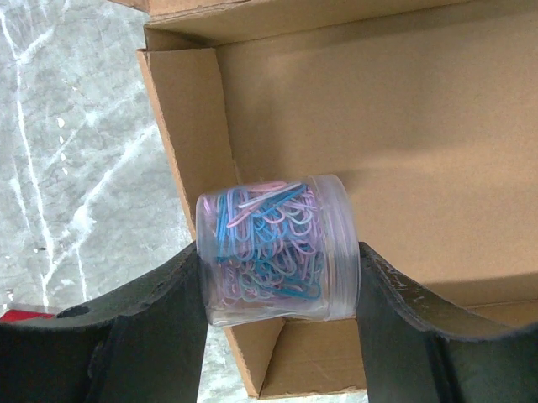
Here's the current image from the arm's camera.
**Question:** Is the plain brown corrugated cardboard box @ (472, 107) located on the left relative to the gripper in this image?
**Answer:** Nope

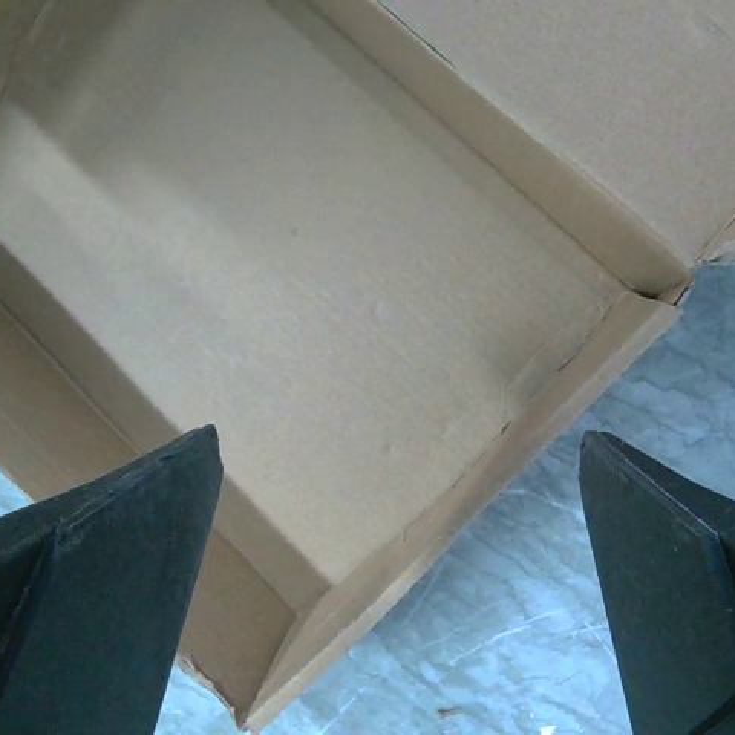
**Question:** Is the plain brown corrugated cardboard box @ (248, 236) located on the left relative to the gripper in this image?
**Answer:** Yep

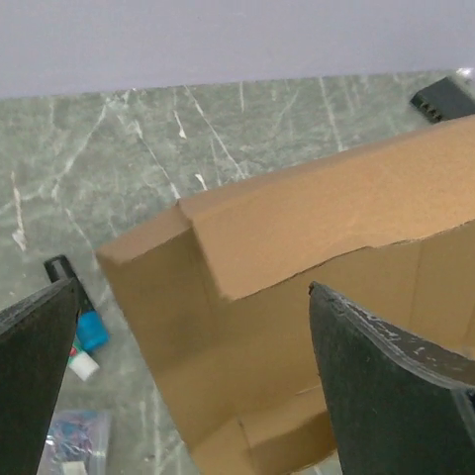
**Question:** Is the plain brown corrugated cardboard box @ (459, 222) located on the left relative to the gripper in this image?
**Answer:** Nope

